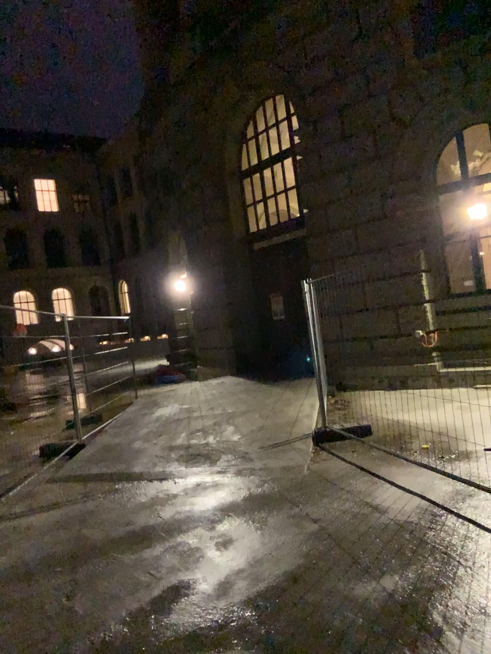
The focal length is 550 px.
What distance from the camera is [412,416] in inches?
183

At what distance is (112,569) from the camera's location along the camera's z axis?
344cm

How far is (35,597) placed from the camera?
10.4ft

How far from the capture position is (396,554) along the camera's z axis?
3.21 metres

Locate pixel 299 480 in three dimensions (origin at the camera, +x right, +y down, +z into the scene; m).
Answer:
(0.49, 1.43, 4.88)

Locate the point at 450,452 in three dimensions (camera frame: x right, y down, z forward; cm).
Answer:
(161, 104, 428)

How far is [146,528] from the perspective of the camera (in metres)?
4.10

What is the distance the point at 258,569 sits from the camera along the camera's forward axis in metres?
3.19

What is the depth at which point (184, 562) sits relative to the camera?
3416 mm

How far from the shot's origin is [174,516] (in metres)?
4.31

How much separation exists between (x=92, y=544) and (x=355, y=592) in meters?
2.00

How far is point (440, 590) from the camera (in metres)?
2.79

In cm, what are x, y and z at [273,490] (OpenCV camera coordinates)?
(25, 146, 467)

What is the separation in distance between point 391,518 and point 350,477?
1.01m
